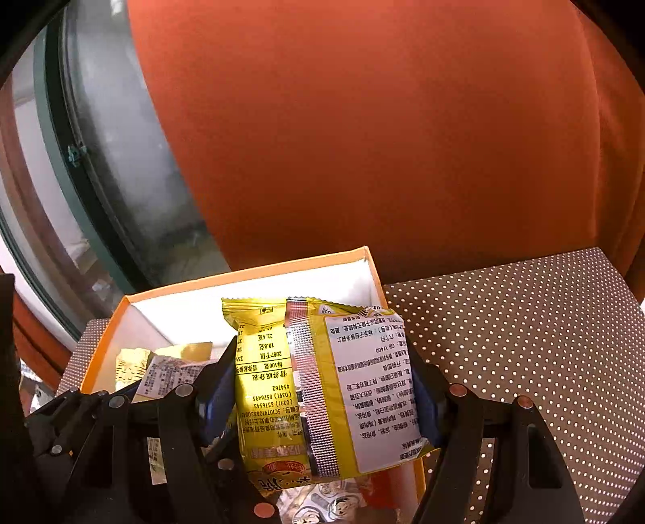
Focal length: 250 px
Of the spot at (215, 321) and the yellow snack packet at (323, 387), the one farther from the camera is the spot at (215, 321).
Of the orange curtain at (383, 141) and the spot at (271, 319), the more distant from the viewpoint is the orange curtain at (383, 141).
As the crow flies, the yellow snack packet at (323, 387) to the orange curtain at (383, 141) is 20.7 cm.
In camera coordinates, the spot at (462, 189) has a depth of 22.7 cm.
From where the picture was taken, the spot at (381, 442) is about 7.3 cm away.
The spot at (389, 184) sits 23.1 cm from the camera.
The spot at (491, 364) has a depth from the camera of 20.4 cm.
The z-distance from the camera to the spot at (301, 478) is 6.8 cm.
